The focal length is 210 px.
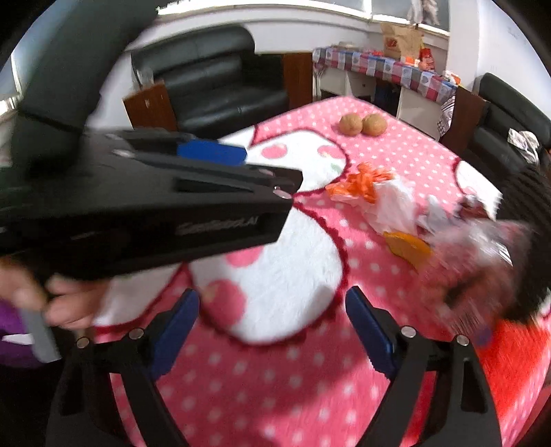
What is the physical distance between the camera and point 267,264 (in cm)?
14.2

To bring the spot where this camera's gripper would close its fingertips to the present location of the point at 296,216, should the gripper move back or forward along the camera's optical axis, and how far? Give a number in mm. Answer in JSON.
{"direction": "forward", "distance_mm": 39}

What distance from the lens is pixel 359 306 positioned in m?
0.091

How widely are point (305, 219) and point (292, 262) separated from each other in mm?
40

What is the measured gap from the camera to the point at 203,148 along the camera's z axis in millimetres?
136

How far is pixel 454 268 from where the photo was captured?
0.068 m

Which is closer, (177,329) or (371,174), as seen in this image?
(177,329)

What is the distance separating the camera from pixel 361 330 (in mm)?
85

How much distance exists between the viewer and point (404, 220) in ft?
0.388

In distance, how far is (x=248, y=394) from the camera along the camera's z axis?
0.092m

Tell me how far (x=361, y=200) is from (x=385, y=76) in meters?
1.603

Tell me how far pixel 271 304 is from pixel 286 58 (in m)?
1.059

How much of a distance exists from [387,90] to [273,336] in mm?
2235

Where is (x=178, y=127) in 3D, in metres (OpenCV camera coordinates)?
(-0.410, -0.452, 0.758)

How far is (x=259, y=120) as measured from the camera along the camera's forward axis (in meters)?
0.907

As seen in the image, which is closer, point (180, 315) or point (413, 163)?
point (180, 315)

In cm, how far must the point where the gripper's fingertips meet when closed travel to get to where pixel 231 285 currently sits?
3.0

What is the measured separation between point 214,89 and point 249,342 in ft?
4.403

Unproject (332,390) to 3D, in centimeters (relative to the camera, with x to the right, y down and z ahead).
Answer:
(3.2, 8.7, 9.0)

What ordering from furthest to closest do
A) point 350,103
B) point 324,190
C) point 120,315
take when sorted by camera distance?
point 350,103 → point 324,190 → point 120,315

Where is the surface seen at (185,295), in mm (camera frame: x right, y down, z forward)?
(-45, 31, 97)

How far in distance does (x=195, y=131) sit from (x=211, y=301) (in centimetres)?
86.0

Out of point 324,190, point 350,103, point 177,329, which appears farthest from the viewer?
point 350,103

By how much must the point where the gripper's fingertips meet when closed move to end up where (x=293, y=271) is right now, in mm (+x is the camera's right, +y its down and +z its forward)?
(12, -11, 9)

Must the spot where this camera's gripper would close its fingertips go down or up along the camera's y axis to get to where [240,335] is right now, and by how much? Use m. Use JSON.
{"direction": "down", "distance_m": 0.024}

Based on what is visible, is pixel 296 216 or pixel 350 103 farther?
pixel 350 103

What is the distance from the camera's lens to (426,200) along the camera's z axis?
168 millimetres
